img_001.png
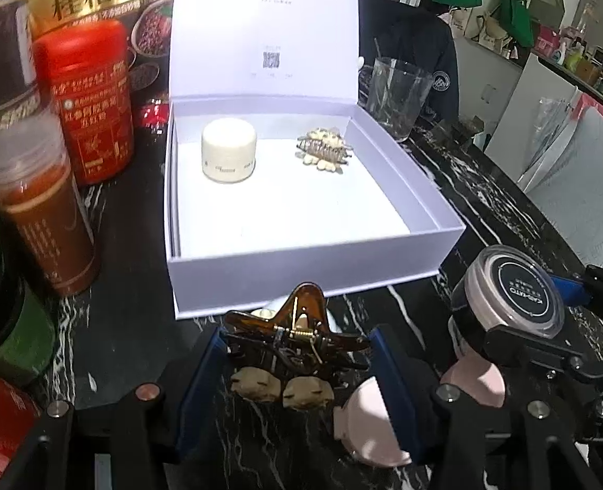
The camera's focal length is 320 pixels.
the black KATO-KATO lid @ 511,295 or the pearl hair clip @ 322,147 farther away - the pearl hair clip
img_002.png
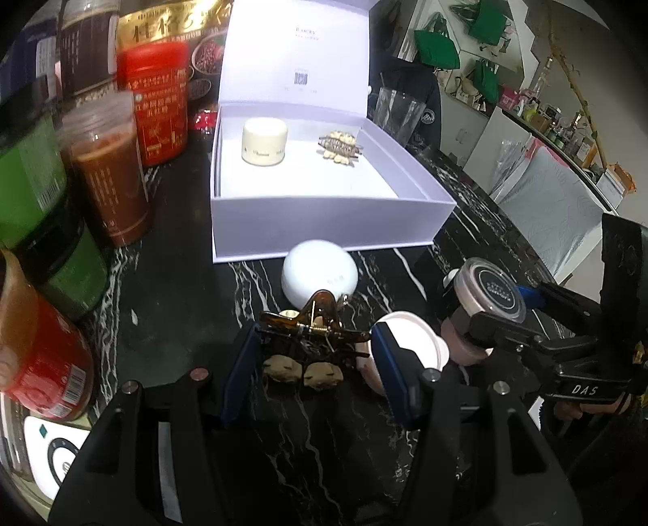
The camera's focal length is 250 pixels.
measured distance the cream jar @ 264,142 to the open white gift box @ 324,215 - 13.7 centimeters
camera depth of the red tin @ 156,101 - 18.5 centimeters
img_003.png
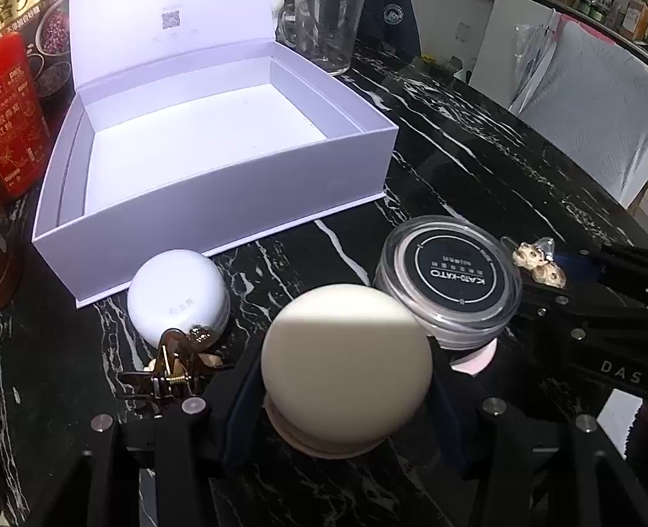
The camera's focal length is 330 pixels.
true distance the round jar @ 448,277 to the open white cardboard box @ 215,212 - 12.2 centimeters
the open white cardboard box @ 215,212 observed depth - 16.9 centimeters
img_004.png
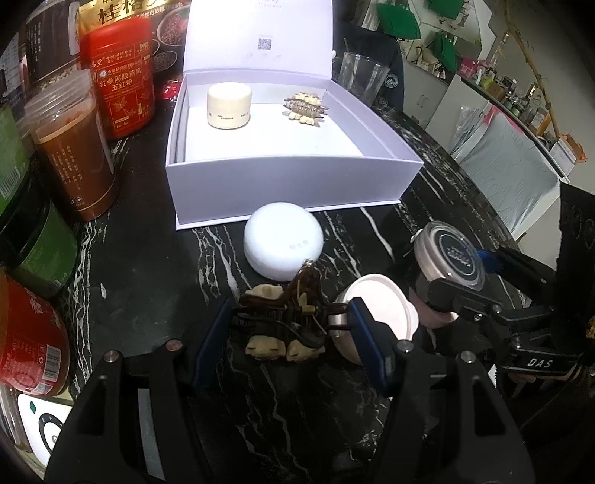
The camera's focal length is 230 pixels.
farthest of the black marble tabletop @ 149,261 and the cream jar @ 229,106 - the cream jar
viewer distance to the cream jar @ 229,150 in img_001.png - 27.5 centimeters
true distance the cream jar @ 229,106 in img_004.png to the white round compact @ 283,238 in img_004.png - 18.1 centimeters
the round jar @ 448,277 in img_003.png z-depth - 12.8 centimeters
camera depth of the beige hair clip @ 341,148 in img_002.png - 30.6 centimeters
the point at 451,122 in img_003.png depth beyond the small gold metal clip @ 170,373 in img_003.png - 21.5 centimeters
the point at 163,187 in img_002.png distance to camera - 22.4 centimeters
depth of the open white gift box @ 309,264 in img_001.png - 20.4 centimeters
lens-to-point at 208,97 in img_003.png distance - 31.0 centimeters
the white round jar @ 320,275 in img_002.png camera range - 15.1 centimeters
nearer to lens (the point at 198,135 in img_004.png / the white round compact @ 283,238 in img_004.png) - the white round compact @ 283,238 in img_004.png
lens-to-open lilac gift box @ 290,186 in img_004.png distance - 16.4 centimeters
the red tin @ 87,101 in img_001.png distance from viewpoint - 21.0 centimeters
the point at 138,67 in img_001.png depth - 29.7 centimeters
